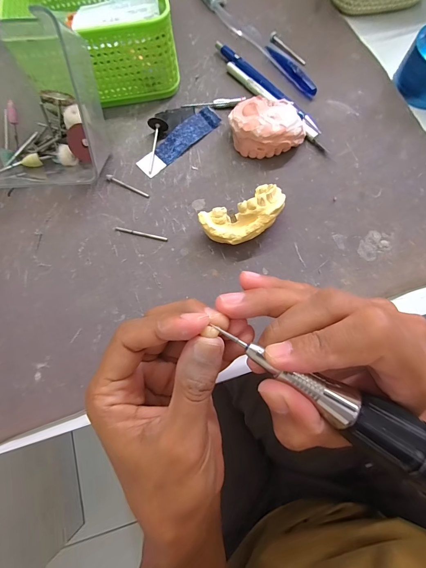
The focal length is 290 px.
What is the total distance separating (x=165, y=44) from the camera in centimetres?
23.1

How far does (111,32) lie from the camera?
0.712 ft

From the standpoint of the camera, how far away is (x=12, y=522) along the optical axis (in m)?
0.56

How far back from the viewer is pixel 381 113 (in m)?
0.26

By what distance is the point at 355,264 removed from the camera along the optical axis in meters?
0.22

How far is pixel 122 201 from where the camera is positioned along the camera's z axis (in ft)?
0.80

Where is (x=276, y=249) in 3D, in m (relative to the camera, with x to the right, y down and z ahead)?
(0.050, -0.028, 0.229)

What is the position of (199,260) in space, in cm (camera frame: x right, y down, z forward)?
(-1.1, -1.9, 22.7)

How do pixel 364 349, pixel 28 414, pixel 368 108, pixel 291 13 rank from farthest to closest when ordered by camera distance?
pixel 291 13 > pixel 368 108 > pixel 28 414 > pixel 364 349

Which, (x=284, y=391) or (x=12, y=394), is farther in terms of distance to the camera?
(x=12, y=394)

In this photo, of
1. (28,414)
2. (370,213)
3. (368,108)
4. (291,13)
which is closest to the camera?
(28,414)

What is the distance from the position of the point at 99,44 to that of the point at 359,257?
10.29 inches

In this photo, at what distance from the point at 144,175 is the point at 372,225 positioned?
0.19 m

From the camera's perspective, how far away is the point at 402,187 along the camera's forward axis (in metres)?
0.24

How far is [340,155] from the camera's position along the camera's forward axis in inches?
9.90

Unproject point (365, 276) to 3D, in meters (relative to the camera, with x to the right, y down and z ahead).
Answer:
(0.117, -0.006, 0.221)

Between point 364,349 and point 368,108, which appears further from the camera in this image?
point 368,108

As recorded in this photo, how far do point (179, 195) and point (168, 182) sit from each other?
16 millimetres

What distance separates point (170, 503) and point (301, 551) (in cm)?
28.4

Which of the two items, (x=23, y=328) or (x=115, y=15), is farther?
(x=115, y=15)

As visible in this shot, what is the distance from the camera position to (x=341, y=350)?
112 millimetres

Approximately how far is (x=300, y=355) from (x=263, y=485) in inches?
15.07

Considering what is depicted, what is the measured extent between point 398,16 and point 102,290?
0.41 metres
